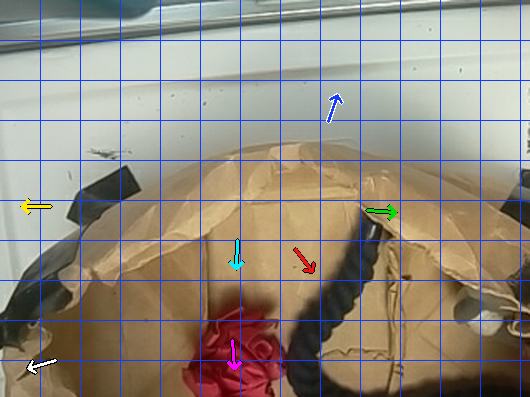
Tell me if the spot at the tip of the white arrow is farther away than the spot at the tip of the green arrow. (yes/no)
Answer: Yes
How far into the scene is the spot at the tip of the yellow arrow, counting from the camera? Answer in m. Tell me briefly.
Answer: Roughly 0.327 m.
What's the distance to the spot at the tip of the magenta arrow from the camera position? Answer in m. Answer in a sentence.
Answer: It's roughly 0.266 m from the lens.
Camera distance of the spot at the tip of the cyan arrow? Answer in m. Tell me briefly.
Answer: About 0.302 m from the camera.
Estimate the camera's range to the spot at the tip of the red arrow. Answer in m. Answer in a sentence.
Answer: It's about 0.293 m away.
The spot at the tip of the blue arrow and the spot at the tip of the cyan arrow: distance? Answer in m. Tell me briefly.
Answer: Best guess: 0.112 m.
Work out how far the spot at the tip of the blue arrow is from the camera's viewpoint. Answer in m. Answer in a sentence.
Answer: Its depth is about 0.280 m.
